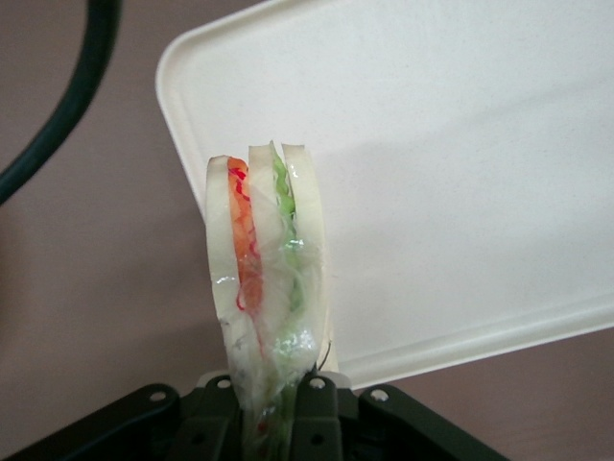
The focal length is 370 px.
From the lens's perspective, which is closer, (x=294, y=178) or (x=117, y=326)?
(x=294, y=178)

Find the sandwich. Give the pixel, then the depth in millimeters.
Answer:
[267, 307], 133 millimeters

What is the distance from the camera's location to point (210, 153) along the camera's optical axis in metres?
0.253

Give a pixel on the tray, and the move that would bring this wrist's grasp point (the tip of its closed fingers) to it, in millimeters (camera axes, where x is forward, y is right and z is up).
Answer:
[460, 173], offset (83, 113, 94)

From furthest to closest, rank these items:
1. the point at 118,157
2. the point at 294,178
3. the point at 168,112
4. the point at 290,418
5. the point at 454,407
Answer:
the point at 454,407 > the point at 118,157 > the point at 168,112 > the point at 294,178 > the point at 290,418

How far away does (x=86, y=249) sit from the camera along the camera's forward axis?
28.0 cm

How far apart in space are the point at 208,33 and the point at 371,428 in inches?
9.42

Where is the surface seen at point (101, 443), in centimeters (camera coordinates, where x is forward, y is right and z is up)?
(9.0, -5.1, -5.0)

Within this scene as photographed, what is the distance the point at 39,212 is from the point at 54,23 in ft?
0.428

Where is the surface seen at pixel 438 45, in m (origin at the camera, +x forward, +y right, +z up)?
(0.230, 0.080, 0.118)

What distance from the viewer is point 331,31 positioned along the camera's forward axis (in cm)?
23.2

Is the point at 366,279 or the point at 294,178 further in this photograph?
the point at 366,279

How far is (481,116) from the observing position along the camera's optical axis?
0.238 m

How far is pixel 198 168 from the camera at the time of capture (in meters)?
0.254

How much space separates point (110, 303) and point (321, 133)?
20.7cm

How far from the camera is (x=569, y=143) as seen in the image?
238 millimetres

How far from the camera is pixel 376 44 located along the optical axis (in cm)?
23.2

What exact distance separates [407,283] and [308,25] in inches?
7.22

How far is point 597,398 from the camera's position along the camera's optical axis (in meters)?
0.278
